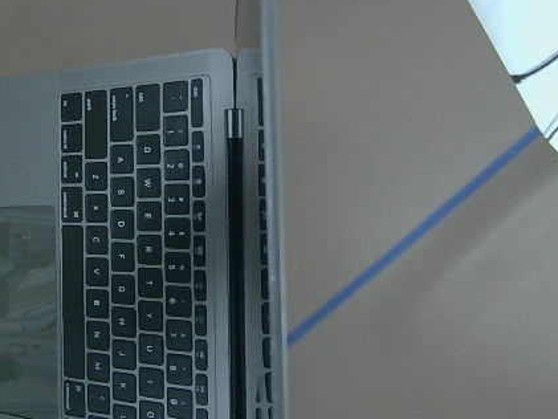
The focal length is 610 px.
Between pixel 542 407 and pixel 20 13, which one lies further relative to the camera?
pixel 542 407

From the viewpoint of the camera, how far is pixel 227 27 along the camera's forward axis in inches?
19.45

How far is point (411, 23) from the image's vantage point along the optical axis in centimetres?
54.7

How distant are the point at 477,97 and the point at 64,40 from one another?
0.366 metres

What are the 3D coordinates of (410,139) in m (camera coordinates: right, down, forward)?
(0.116, -0.062, 0.554)

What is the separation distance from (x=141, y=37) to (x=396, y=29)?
0.730 ft

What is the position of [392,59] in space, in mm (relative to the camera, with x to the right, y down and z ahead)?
(99, -131, 542)

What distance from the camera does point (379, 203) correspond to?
560 millimetres

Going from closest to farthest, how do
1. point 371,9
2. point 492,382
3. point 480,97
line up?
point 371,9
point 480,97
point 492,382

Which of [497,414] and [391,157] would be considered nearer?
[391,157]

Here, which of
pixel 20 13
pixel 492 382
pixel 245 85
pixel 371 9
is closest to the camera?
pixel 245 85

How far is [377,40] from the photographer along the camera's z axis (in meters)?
0.536

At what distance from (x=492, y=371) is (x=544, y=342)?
66 mm

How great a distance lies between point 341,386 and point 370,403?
3.5 cm

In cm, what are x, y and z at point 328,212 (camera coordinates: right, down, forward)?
(4.2, 0.3, 54.2)

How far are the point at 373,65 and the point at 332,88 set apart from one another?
43 millimetres

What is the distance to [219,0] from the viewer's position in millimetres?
491

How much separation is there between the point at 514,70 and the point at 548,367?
31.9 centimetres

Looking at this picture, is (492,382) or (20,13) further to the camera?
(492,382)

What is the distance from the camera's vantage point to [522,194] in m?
0.618

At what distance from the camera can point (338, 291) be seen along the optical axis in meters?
0.549

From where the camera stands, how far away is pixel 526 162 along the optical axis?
0.611 metres

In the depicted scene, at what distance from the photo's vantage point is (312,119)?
0.521m
